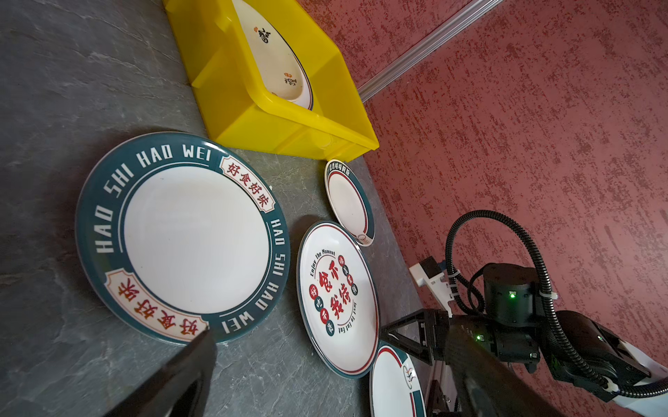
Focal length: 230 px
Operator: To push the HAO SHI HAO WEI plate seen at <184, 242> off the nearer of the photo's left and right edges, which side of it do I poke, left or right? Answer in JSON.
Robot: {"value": "right"}
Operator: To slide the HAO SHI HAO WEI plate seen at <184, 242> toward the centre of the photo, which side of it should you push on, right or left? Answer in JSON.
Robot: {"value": "left"}
